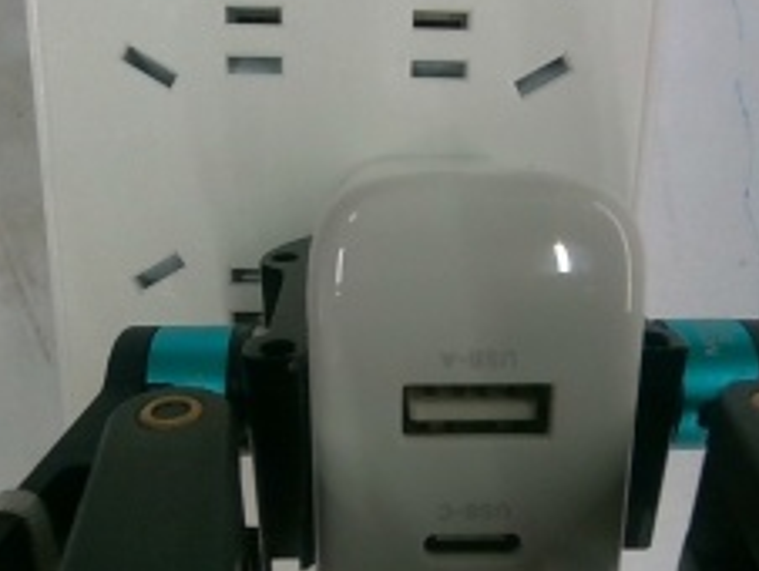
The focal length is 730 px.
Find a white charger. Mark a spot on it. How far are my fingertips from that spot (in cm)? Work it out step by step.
Where the fingertips would meet: pixel (433, 377), depth ≈ 11.2 cm
White charger: pixel (478, 263), depth ≈ 7.4 cm
Forward = object depth − fingertip depth = 7.4 − 11.2 = -3.8 cm
Right of the fingertips ≈ 0.2 cm
Down from the fingertips ≈ -1.4 cm
Straight-line distance = √(forward² + right² + down²) = √((-3.8)² + 0.2² + (-1.4)²) = 4.1 cm
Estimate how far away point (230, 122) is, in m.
0.101
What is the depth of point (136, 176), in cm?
10.3
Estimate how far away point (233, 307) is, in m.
0.108
